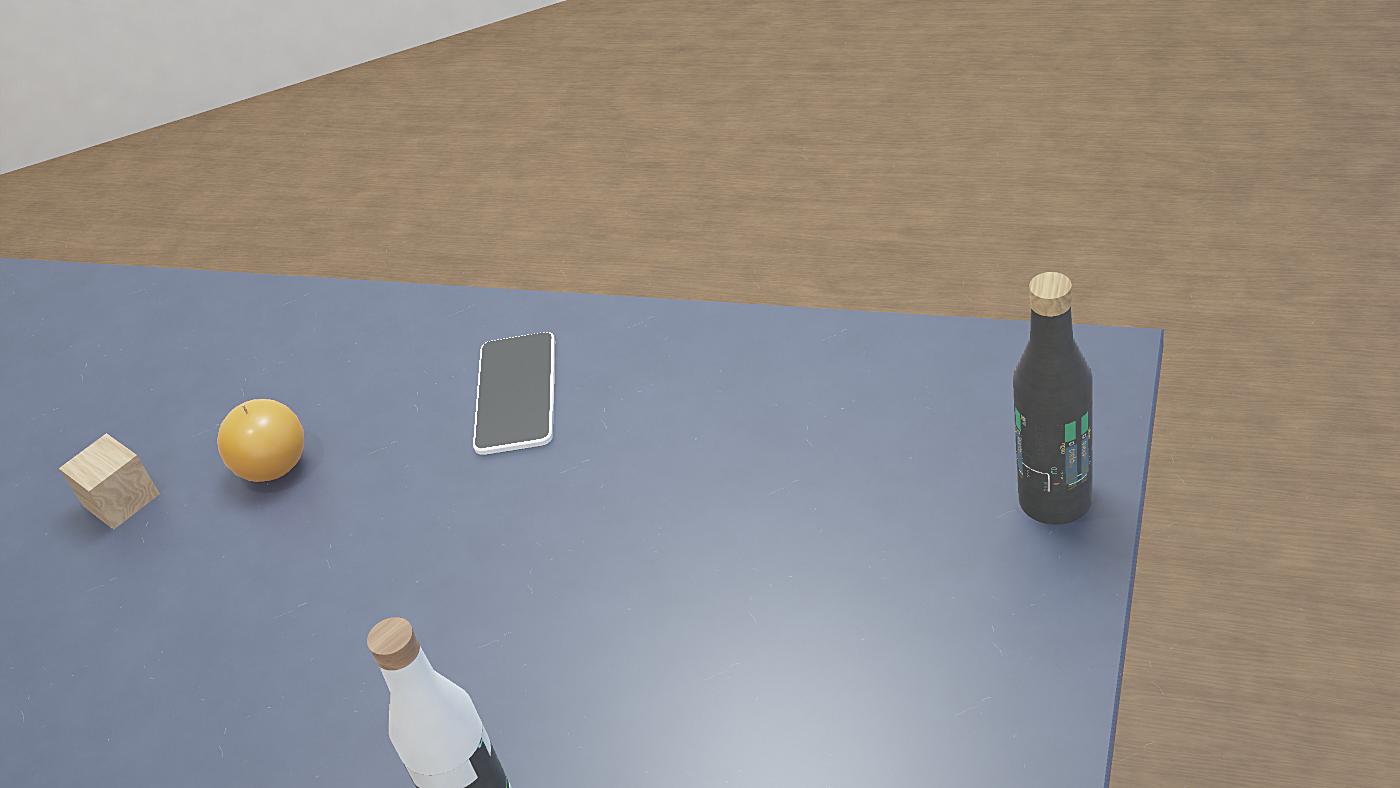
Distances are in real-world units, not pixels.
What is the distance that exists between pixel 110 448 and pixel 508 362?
1.244ft

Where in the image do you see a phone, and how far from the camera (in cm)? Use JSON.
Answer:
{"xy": [515, 393], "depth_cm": 150.5}

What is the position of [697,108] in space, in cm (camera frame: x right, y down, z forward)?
(-0.5, -55.7, 307.7)

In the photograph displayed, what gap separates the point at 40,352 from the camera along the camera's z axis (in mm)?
1696

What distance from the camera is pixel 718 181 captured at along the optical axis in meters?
2.891

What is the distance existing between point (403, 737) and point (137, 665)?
404 mm

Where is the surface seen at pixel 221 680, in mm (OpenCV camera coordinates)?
(-400, 240, 1320)

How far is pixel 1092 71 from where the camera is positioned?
2.940m

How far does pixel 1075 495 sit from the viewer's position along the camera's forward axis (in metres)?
1.267

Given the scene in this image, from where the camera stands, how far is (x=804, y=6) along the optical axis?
3.285 metres

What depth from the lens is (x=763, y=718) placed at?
47.27 inches

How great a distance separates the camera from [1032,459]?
4.088 ft

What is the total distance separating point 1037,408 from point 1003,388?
209 millimetres

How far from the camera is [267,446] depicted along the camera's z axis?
4.726ft

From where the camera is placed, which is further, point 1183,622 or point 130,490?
point 1183,622

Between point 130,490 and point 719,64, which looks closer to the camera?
point 130,490

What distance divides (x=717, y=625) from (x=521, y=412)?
0.326m

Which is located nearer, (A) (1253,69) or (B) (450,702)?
(B) (450,702)
